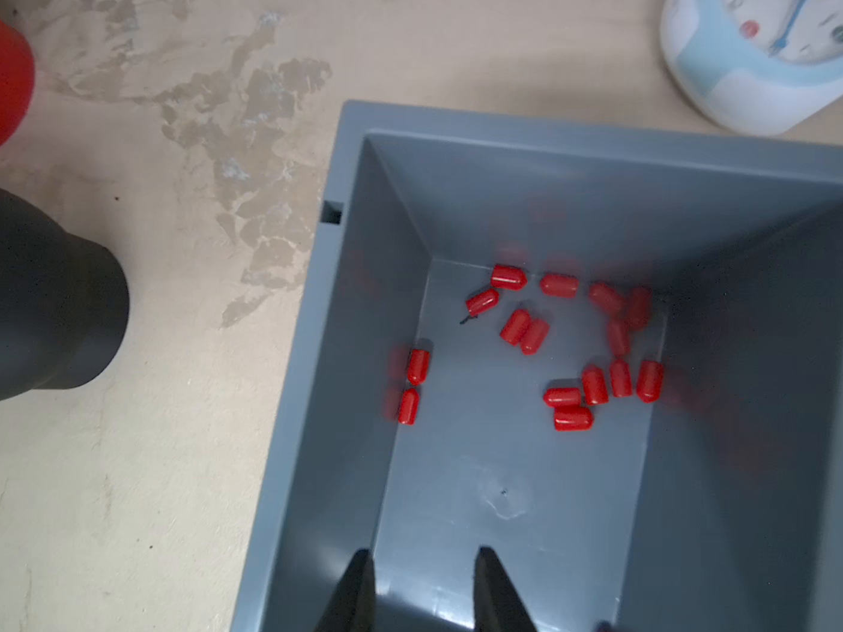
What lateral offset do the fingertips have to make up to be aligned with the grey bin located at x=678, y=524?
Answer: 0.102 m to the right, roughly.
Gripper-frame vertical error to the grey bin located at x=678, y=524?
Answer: It's 0.046 m down.
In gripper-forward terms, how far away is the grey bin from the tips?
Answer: Approx. 0.055 m.
